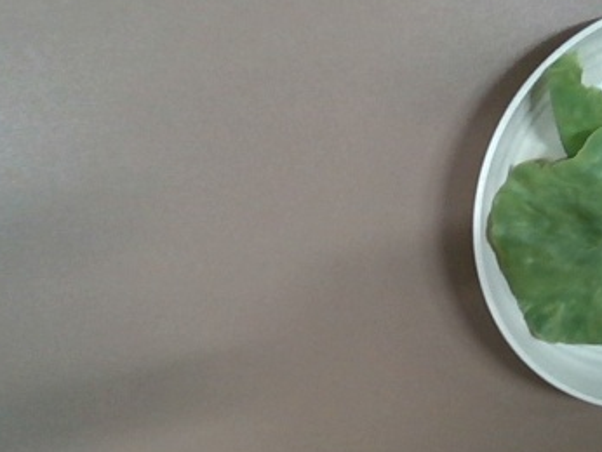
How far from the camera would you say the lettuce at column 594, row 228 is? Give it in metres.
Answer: It's roughly 0.311 metres from the lens.
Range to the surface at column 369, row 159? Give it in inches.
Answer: Looks like 12.7 inches.
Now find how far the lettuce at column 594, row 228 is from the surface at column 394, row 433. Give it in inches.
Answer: Around 5.7 inches, point to point.
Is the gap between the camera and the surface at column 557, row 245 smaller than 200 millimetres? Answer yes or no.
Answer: no
